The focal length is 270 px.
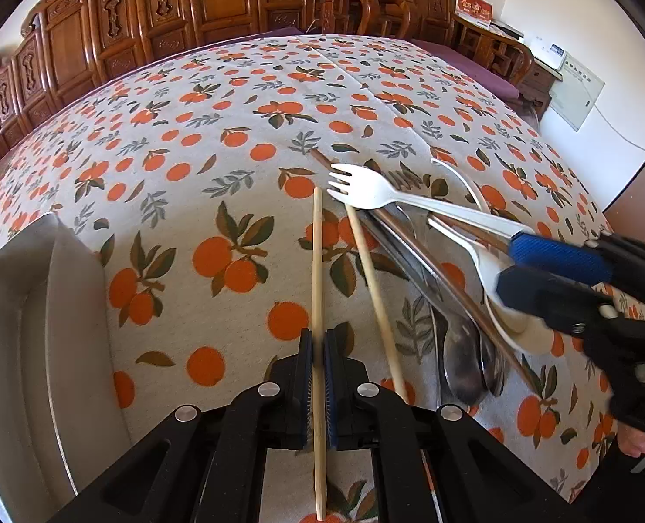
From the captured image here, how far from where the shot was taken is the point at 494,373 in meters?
0.120

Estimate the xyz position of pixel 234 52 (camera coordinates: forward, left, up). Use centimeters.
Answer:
(35.2, 15.5, 37.8)

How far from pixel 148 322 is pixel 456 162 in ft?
0.883

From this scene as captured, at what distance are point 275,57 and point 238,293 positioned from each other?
392 millimetres

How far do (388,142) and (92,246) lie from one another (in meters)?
0.259

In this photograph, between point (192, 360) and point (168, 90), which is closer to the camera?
point (192, 360)

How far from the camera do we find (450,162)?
0.210 meters

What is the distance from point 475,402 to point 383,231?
0.378 ft

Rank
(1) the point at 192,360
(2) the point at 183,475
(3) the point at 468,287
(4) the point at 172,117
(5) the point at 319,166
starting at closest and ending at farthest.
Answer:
(2) the point at 183,475
(1) the point at 192,360
(3) the point at 468,287
(5) the point at 319,166
(4) the point at 172,117

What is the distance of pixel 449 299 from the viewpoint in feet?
0.458

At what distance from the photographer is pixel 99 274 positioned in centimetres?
12.9

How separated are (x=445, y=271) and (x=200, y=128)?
242mm

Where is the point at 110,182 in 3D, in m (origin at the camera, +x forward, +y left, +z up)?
(0.180, 0.192, 0.075)

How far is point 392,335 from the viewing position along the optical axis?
13.4cm

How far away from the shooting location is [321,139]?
211mm

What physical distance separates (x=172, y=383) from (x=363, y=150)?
0.697 ft

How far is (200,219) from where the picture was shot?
16.2 cm

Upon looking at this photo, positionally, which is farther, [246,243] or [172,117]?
[172,117]

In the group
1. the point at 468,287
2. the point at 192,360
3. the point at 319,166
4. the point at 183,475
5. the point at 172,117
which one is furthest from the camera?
the point at 172,117

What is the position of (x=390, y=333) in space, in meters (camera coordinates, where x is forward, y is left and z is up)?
(0.132, -0.035, -0.037)

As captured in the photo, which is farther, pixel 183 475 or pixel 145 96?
pixel 145 96

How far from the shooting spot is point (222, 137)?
0.680ft

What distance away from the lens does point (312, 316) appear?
0.136m
